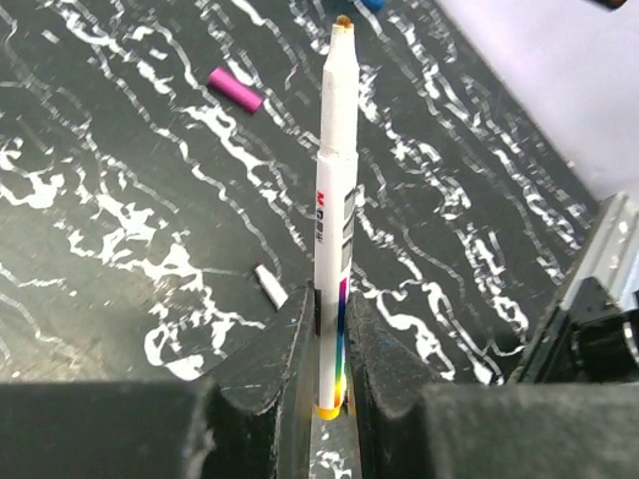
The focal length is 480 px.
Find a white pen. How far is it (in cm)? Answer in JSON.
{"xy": [337, 158], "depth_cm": 11.7}
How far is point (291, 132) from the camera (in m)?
0.388
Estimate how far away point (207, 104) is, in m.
0.357
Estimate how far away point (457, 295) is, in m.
0.412
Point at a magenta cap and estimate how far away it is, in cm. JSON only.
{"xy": [225, 82], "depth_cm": 36.3}
